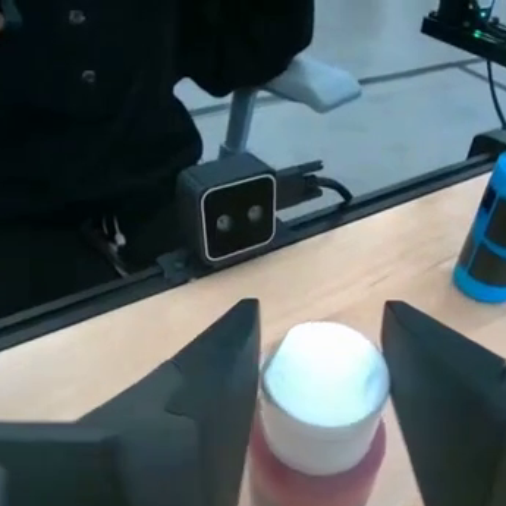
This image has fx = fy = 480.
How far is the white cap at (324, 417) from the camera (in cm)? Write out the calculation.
True span ≈ 3.2 cm
Edges: (324, 323), (324, 474)
Apparent span = 474 - 323 = 151 px
Distance = focal length × true span / apparent span = 480 × 3.2 / 151 = 10.2 cm
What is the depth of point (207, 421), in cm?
6.0
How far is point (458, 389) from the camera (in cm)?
7.0
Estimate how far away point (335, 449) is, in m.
0.10
